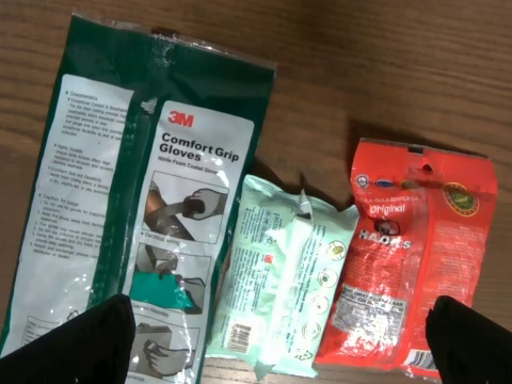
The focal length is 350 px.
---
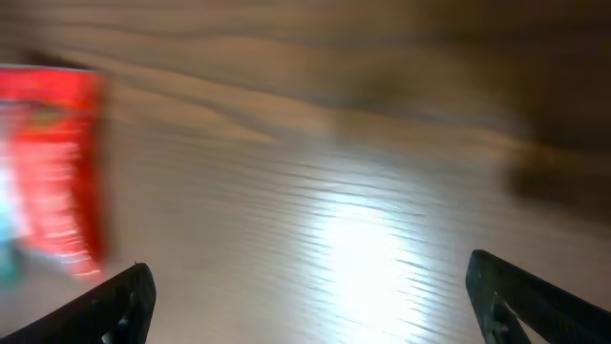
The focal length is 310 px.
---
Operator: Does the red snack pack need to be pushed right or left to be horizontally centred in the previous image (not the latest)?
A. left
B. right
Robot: A. left
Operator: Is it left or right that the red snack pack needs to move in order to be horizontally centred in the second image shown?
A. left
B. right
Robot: B. right
